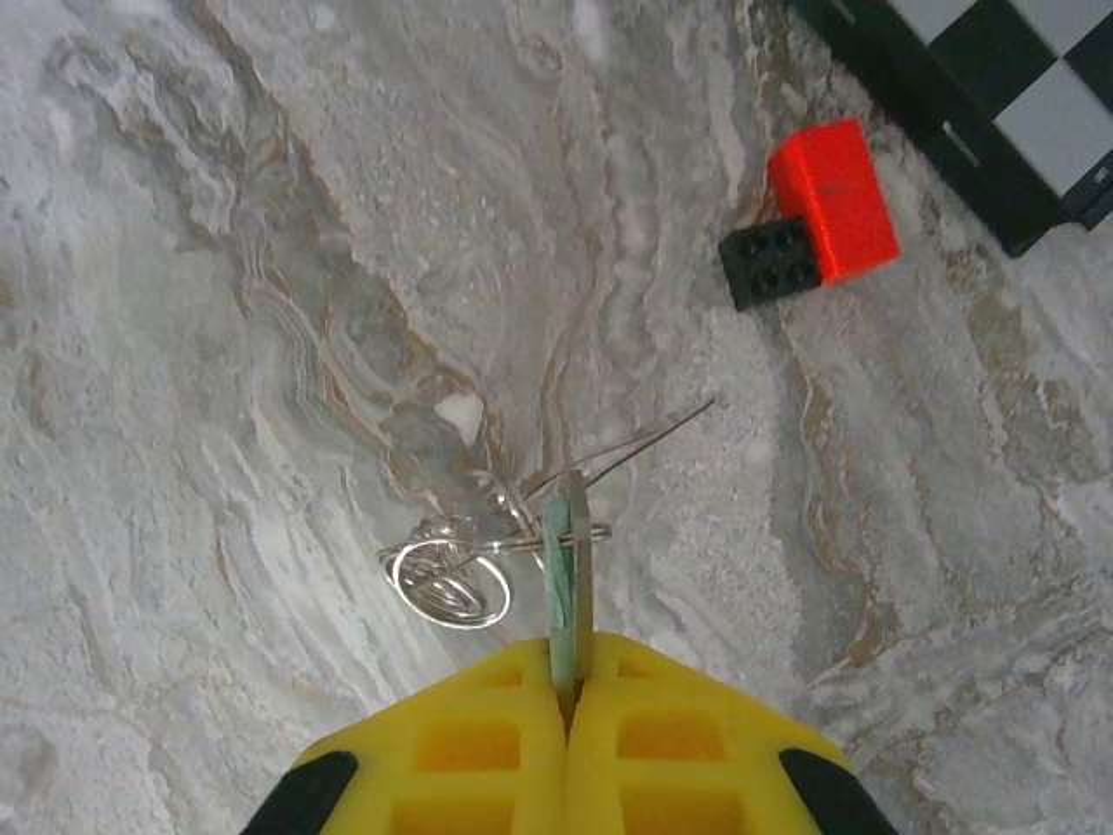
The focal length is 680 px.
What's the z-distance of the red block from the camera? No need to be exact.
Answer: 27cm
Please, the length of the red block? No need to be exact.
Answer: 6cm
